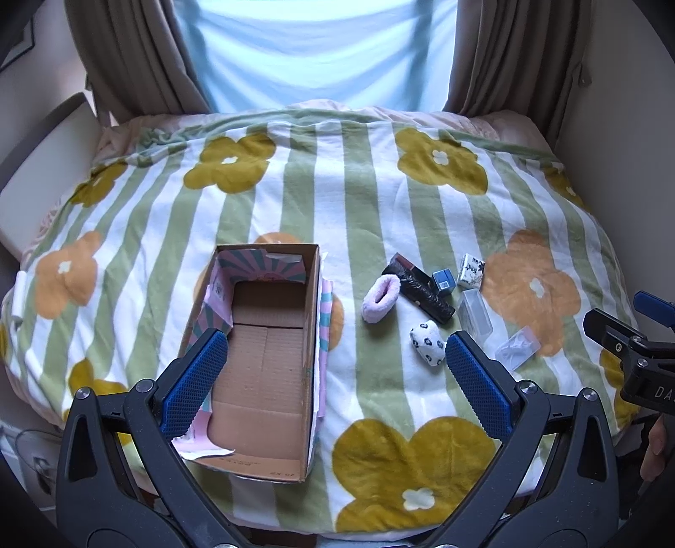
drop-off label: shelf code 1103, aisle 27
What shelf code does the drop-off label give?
The shelf code is 1103.

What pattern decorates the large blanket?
It has green and white stripes with big yellow and orange flowers.

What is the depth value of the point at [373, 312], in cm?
39.6

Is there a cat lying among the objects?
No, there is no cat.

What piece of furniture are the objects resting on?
Bed

